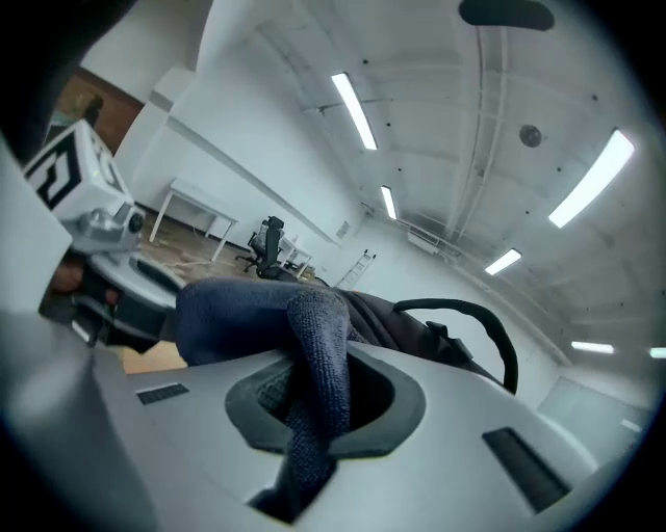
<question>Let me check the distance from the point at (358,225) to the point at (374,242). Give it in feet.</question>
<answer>2.8</answer>
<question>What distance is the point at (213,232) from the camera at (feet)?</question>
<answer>8.7</answer>
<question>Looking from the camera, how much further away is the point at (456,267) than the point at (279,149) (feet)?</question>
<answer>3.1</answer>
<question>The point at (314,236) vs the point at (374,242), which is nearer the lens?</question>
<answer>point at (314,236)</answer>
